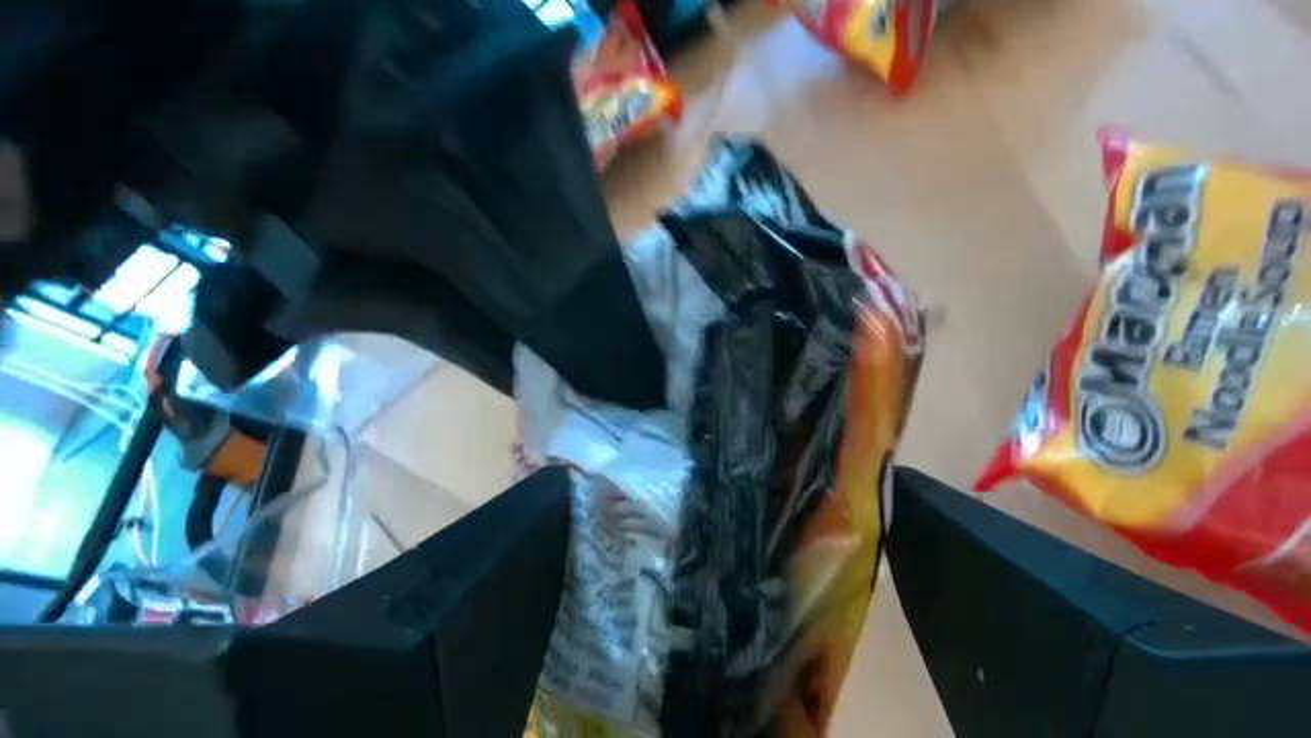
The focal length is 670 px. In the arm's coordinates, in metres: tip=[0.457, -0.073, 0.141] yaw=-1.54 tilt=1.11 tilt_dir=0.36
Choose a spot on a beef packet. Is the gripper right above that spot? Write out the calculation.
Beef packet: pixel (730, 505)
Where the gripper would land: (948, 674)
Gap right in the picture ≈ 0.010 m, ignoring height (the point only appears left of the landing spot because of the viewpoint)
Gap up in the picture ≈ -0.011 m, ignoring height (the point only appears above the landing spot because of the viewpoint)
Picture right, in the arm's axes = (cos(yaw), sin(yaw)) = (cos(-1.54), sin(-1.54)) = (0.031, -1.000)
Picture up, in the arm's axes = (-sin(yaw), cos(yaw)) = (1.000, 0.031)
Move = gap right · picture right + gap up · picture up = 0.010 · (0.031, -1.000) + (-0.011) · (1.000, 0.031) = (-0.011, -0.010) m
New position = tip + move = (0.457, -0.073) + (-0.011, -0.010) = (0.446, -0.083) m
Length of the move = √((-0.011)² + (-0.010)²) = 0.015 m
Lined up (within 0.02 m)? 0.015 < 0.02, so yes
